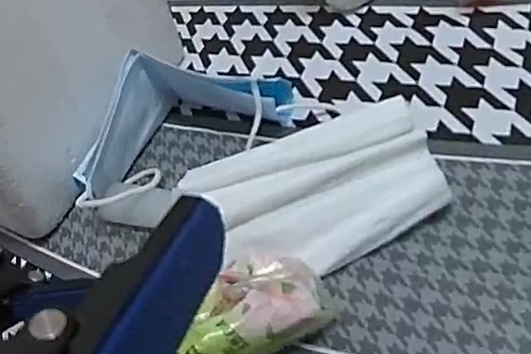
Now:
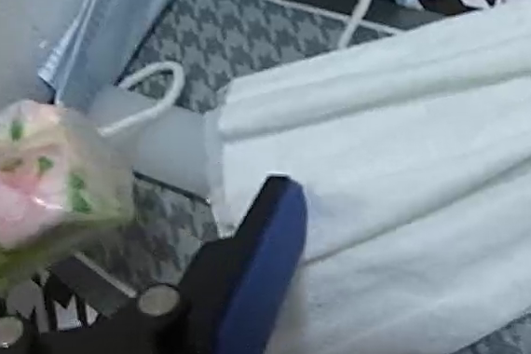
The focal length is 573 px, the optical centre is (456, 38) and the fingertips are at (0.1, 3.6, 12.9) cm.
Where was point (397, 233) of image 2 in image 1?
[268, 226]
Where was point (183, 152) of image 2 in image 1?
[159, 209]
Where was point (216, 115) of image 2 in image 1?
[177, 187]
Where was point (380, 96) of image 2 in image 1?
[262, 169]
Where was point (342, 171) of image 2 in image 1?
[239, 202]
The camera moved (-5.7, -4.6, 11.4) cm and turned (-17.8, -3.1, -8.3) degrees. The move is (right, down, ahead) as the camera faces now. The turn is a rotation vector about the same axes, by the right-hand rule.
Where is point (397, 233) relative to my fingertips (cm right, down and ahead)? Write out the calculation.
In image 1: (268, 226)
Lens distortion: significant, but it mostly cancels in the depth
With the camera's turn undone = (268, 226) rotated by (17.8, 3.1, 8.3) degrees = (298, 16)
Parallax in y = 16 - 233 = -217 px
Pixels from centre = 16 - 38 = -22 px
Depth = (focal length × move down - pixels from centre × move ahead) / parallax = (573 × (-4.6) - (-22) × 11.4) / (-217) = (-2635.8 - (-250.8)) / (-217) = -2385 / (-217) = 11.0 cm
Right of the camera ≈ -1.2 cm
Down from the camera ≈ 3.9 cm
Offset = (right, down, depth) - fingertips = (-1.2, 3.9, 11.0) - (0.1, 3.6, 12.9) = (-1.3, 0.3, -1.9) cm
Between the fingers? yes
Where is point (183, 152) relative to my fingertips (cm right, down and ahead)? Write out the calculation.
In image 1: (159, 209)
Lens distortion: too large to triangulate
Depth by eye ≈ 13.8 cm
Right of the camera ≈ -7.3 cm
Down from the camera ≈ 3.0 cm
Offset = (right, down, depth) - fingertips = (-7.3, 3.0, 13.8) - (0.1, 3.6, 12.9) = (-7.4, -0.6, 0.9) cm
Between the fingers? no
